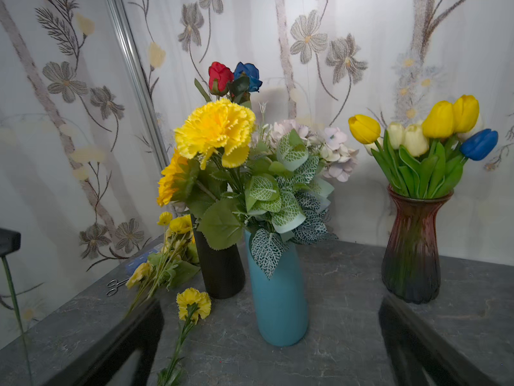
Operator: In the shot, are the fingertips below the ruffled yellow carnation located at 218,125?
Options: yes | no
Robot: yes
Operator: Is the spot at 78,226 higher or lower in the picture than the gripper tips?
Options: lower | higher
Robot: higher
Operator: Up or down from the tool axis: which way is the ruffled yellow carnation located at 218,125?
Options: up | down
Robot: up
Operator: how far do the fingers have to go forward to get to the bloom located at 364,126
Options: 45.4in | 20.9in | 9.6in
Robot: 9.6in
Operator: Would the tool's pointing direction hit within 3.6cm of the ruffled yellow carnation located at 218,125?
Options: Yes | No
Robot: No
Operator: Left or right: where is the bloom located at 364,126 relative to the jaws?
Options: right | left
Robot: right
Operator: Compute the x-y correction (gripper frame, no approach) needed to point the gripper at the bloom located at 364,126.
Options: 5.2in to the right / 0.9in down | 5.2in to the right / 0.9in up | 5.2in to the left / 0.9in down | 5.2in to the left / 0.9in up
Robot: 5.2in to the right / 0.9in up
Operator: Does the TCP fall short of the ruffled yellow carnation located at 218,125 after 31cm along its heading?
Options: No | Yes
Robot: No
